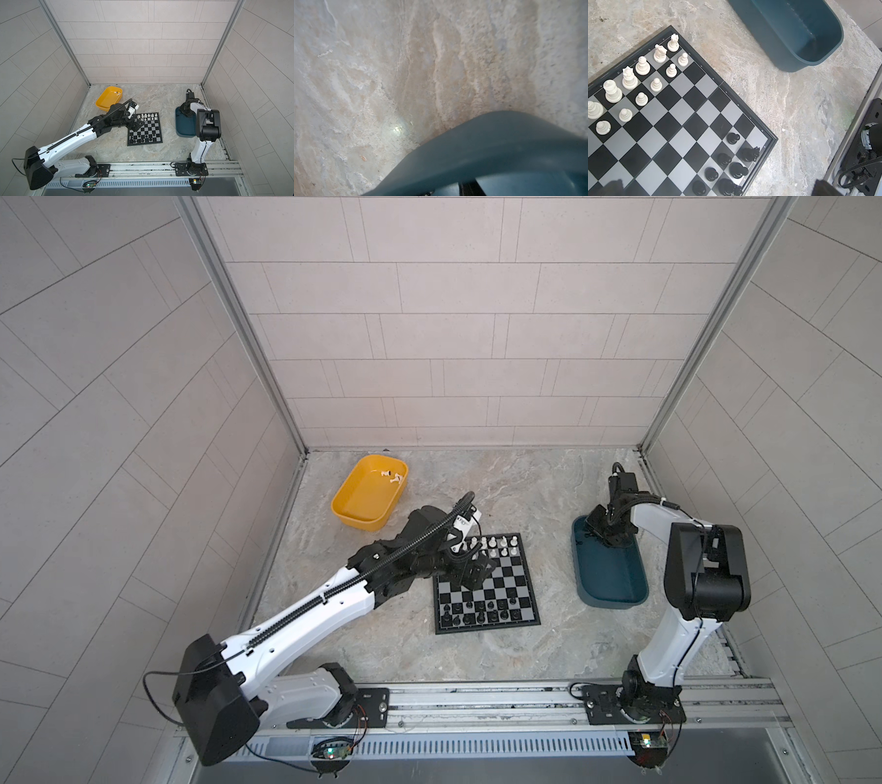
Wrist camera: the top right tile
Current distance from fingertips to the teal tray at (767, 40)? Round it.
13in

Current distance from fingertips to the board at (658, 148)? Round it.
8in

